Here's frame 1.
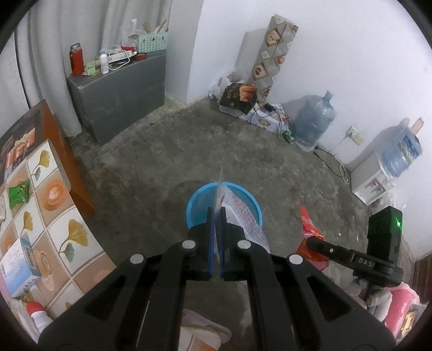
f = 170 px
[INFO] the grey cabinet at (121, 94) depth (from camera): 70.6 centimeters.
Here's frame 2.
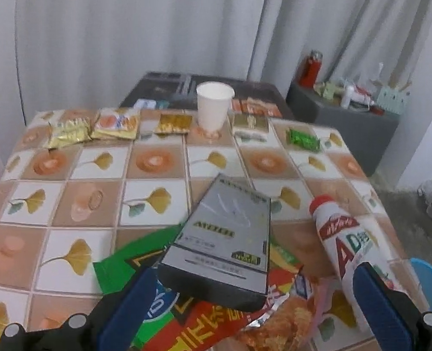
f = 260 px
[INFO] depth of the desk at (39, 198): 33.5 centimeters.
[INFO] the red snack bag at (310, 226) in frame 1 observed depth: 20.5 centimeters.
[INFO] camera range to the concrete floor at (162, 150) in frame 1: 87.4 centimeters.
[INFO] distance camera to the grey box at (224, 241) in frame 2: 21.5 centimeters.
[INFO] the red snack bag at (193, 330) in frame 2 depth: 17.1 centimeters.
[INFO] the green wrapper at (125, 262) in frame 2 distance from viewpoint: 25.5 centimeters.
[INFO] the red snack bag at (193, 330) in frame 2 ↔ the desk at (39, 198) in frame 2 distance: 31.3 centimeters.
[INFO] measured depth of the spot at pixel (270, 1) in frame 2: 87.8 centimeters.
